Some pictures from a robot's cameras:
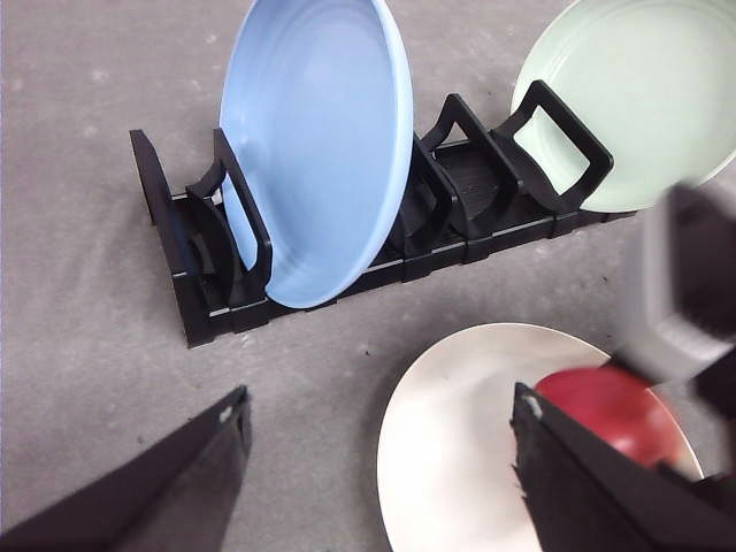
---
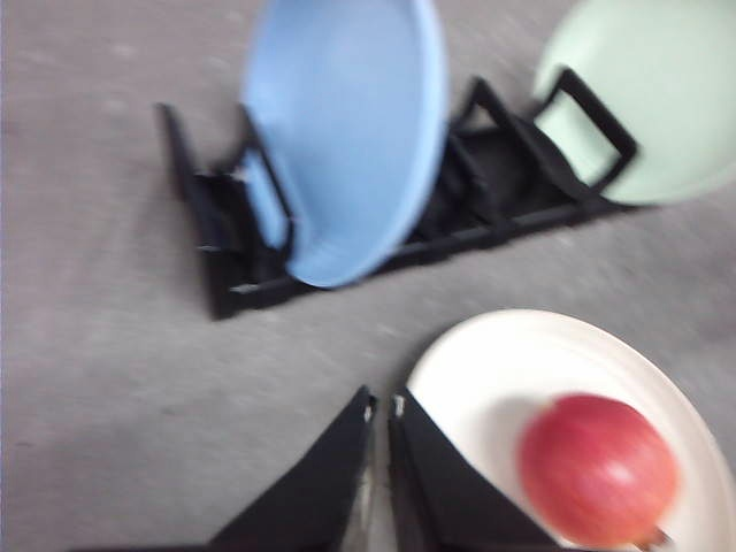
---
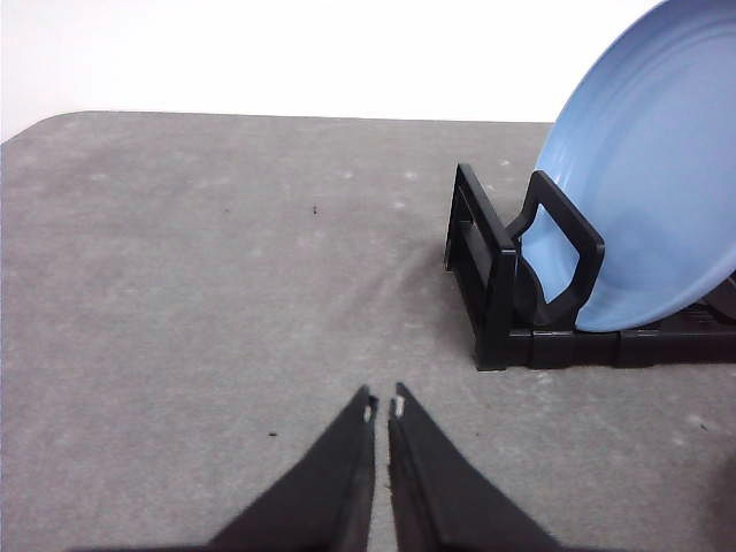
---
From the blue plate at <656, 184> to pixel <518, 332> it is 4.7 inches.
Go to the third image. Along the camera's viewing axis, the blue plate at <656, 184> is 12.0 inches out.
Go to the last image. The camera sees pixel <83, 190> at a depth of 19.3 inches.
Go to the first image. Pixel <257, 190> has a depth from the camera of 15.1 inches.
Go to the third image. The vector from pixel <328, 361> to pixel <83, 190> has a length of 13.2 inches.
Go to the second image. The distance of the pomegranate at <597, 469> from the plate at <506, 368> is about 4.2 inches.
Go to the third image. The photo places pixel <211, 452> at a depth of 9.7 inches.
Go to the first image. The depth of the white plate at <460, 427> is 13.2 inches.
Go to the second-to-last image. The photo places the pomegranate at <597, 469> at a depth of 10.0 inches.
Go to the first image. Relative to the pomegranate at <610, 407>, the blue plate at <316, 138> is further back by 3.8 inches.
